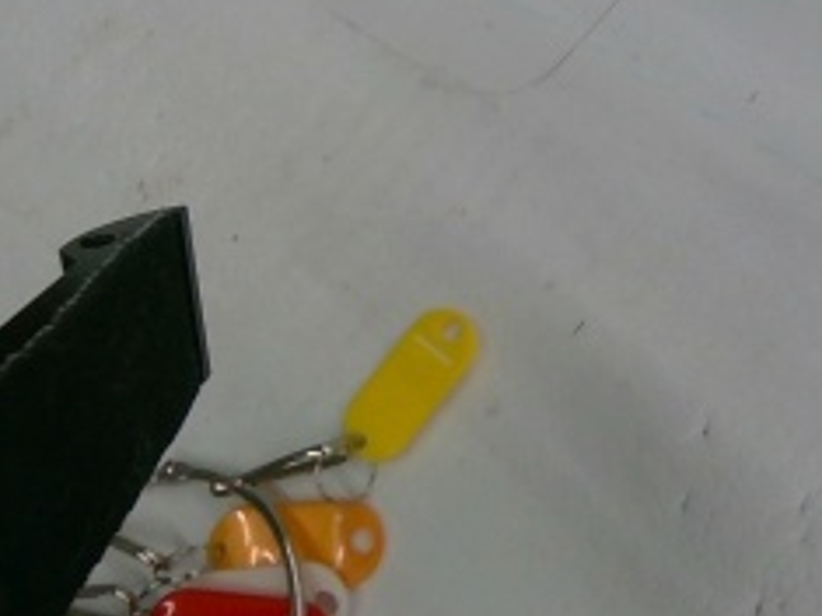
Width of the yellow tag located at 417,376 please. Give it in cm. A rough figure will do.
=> About 2 centimeters.
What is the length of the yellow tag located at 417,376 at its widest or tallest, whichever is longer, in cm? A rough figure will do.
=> About 5 centimeters.
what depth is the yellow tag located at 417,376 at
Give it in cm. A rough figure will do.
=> About 21 centimeters.
